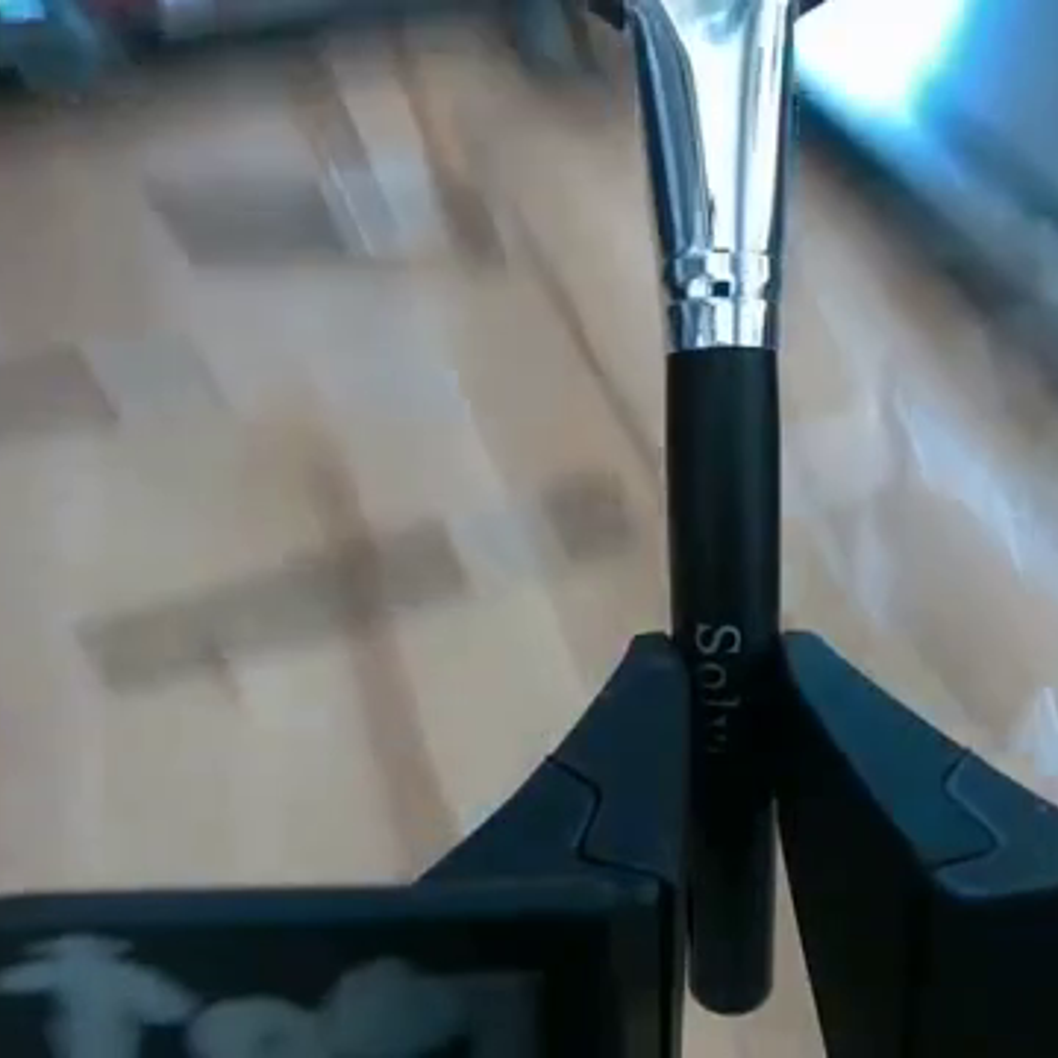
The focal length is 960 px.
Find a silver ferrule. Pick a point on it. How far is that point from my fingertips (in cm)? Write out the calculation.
Where the fingertips would meet: at (745, 685), depth ≈ 10.9 cm
Silver ferrule: at (739, 163), depth ≈ 9.4 cm
Ahead = object depth − fingertip depth = 9.4 − 10.9 = -1.5 cm
Right of the fingertips ≈ -0.2 cm
Down from the fingertips ≈ -5.4 cm
Distance = √(ahead² + right² + down²) = √((-1.5)² + (-0.2)² + (-5.4)²) = 5.6 cm
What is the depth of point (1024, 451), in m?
0.326
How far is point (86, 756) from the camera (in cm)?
25.9
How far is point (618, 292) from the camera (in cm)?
39.7
